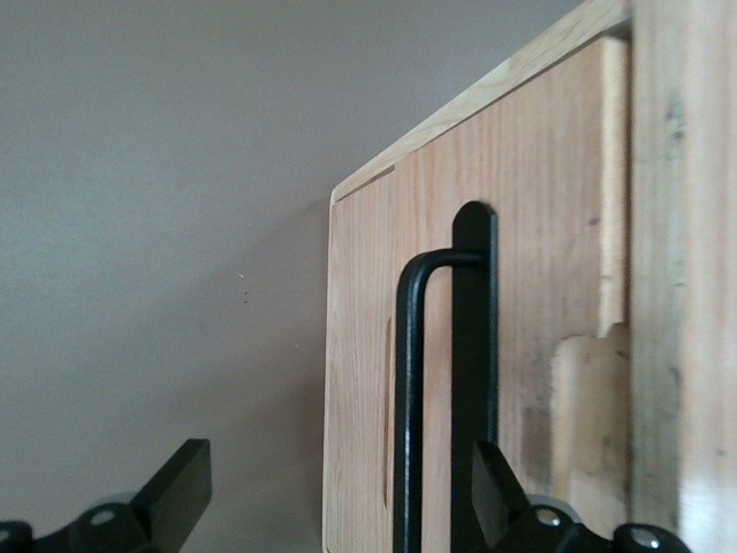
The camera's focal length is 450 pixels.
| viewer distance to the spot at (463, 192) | 0.178 m |
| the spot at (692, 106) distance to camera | 0.100 m |
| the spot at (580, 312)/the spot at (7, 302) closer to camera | The spot at (580, 312) |
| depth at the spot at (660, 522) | 0.103 m |
